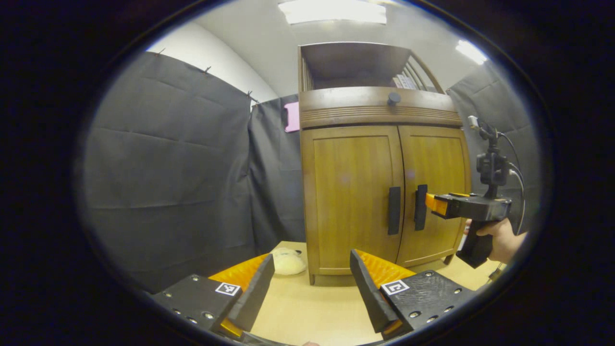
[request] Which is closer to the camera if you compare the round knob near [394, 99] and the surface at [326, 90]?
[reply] The round knob near [394, 99]
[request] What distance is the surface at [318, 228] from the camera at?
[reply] 420 mm
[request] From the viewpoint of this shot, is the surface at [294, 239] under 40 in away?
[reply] No
